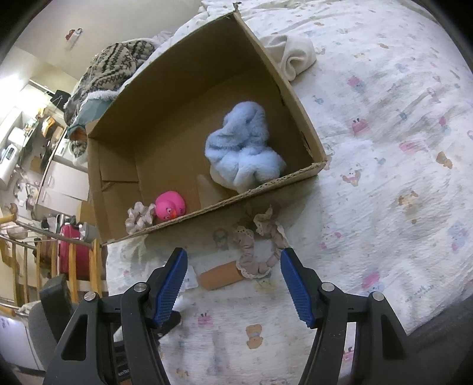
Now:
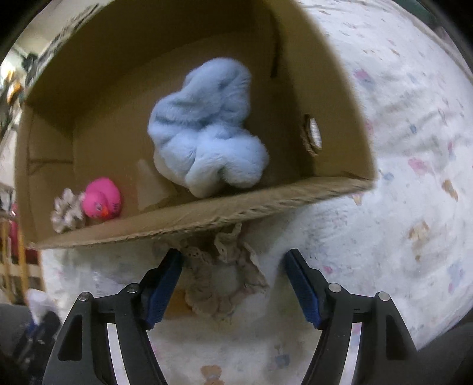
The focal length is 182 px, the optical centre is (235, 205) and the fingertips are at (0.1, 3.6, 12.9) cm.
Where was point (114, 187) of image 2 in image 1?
[179, 196]
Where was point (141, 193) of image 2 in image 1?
[202, 198]
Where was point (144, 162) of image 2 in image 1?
[202, 176]
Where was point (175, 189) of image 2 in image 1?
[226, 192]
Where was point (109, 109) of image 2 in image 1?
[167, 140]
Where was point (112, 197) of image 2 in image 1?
[179, 203]
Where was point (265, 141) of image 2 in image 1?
[285, 152]
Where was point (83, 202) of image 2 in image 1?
[155, 209]
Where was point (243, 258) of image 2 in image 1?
[274, 230]
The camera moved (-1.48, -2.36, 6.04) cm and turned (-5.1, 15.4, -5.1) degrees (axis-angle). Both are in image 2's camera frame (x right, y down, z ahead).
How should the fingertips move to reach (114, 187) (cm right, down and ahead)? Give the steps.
In image 1: (179, 196)
Lens distortion: too large to triangulate
Depth by eye ≈ 15.6 cm
Right of the camera ≈ -12.4 cm
Down from the camera ≈ -1.9 cm
Offset = (right, down, depth) − fingertips = (-12.4, -1.9, 15.6) − (0.1, 3.6, 12.9) = (-12.5, -5.5, 2.7) cm
If I closed now, would that point be between the fingertips? no
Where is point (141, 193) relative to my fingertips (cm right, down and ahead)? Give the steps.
In image 1: (202, 198)
Lens distortion: noticeable, but triangulation still works here
Without the rotation = (202, 198) rotated by (5.1, -15.4, 5.1) degrees = (149, 175)
Disparity in y = 175 − 193 = -18 px
Pixels from centre = 175 − 205 = -30 px
Depth = (focal length × move down − pixels from centre × move ahead) ÷ disparity = (182 × (-2.36) − (-30) × 6.04) ÷ (-18) = (-429.52 − (-181.2)) ÷ (-18) = -248.32 ÷ (-18) = 13.8 cm
Right of the camera ≈ -7.8 cm
Down from the camera ≈ -1.0 cm
Offset = (right, down, depth) − fingertips = (-7.8, -1.0, 13.8) − (0.1, 3.6, 12.9) = (-7.9, -4.6, 0.9) cm
If I closed now, would that point be between the fingertips? no
